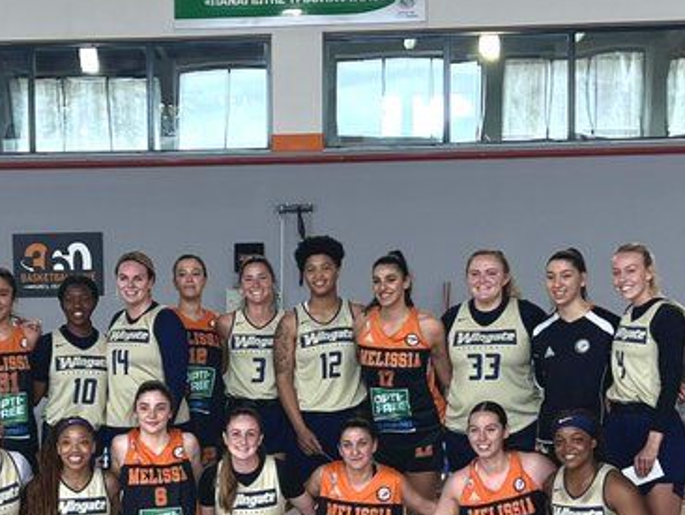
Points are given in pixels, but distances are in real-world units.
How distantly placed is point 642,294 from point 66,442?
221 centimetres

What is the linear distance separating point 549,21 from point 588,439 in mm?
6549

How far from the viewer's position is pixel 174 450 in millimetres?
4975

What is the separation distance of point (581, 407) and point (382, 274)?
0.94 m

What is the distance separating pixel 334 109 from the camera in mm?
10713

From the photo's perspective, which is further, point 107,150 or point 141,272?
point 107,150

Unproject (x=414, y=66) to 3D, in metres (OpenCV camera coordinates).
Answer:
(0.57, -1.53, 10.74)

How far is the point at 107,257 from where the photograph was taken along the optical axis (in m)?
10.6

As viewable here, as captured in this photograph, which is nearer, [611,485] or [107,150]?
[611,485]

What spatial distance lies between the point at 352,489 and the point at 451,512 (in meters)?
0.40

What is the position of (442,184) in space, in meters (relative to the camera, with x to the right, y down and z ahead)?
(0.79, -0.58, 10.64)

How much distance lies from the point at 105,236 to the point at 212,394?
509cm

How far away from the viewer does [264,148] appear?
10.7 meters

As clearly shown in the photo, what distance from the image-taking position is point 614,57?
10.7 metres

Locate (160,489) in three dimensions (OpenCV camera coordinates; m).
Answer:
(-0.70, 0.89, 4.94)

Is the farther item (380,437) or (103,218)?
(103,218)

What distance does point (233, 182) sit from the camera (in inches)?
419

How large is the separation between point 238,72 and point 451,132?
179 centimetres

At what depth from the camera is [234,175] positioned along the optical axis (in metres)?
10.7

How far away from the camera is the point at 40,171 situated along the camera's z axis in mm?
10610

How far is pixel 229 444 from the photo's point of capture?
16.4ft
